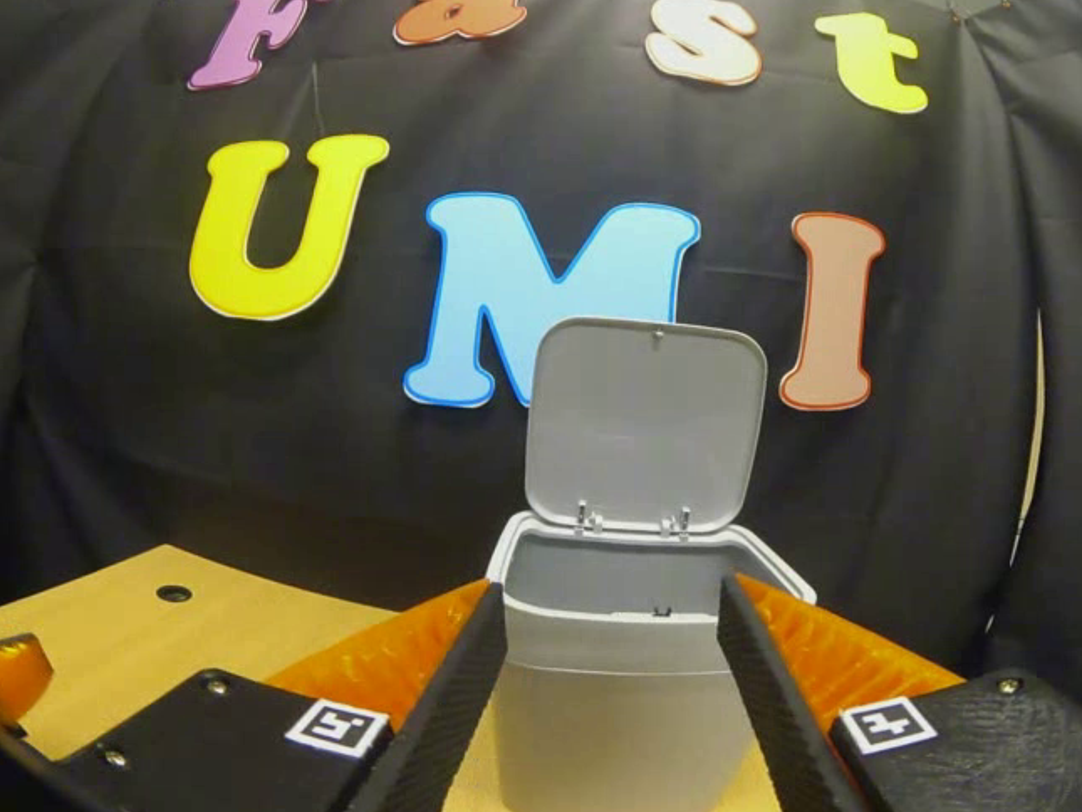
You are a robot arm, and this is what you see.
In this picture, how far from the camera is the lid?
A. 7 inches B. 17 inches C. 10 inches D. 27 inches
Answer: B. 17 inches
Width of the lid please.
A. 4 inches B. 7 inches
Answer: B. 7 inches
